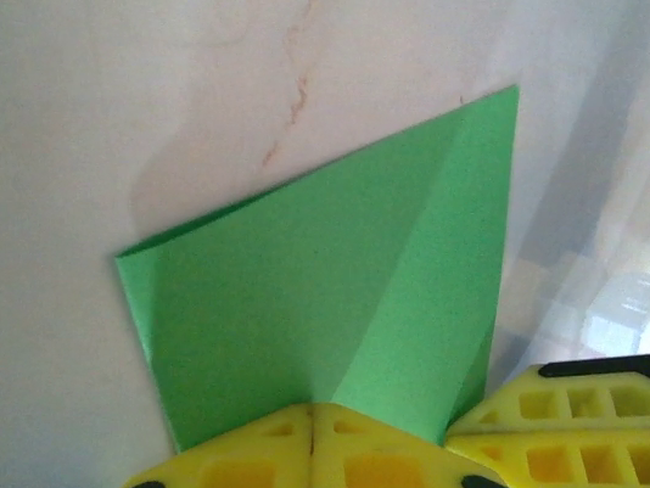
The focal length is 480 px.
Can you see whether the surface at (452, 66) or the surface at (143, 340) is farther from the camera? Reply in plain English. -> I think the surface at (452, 66).
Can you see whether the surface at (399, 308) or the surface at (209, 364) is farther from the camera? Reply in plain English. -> I think the surface at (399, 308).
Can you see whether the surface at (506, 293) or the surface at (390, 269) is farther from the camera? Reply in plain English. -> I think the surface at (506, 293).
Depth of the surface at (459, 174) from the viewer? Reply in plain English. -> Close to 0.105 m.
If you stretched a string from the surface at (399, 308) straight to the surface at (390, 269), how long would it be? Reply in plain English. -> My estimate is 0.012 m.
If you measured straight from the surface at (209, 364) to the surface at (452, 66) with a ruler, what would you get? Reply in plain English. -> About 0.069 m, straight-line.
